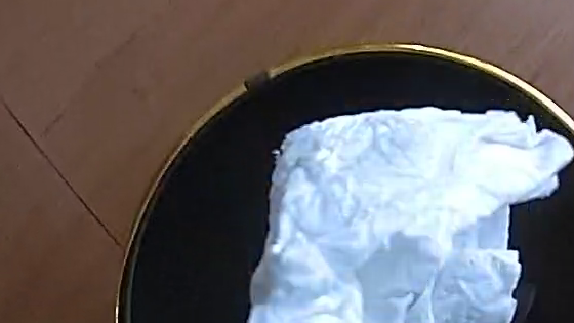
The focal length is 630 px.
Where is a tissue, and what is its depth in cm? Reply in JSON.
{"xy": [382, 291], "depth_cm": 8.7}
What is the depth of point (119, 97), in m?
0.628
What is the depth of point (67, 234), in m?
0.595
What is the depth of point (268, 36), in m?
0.615
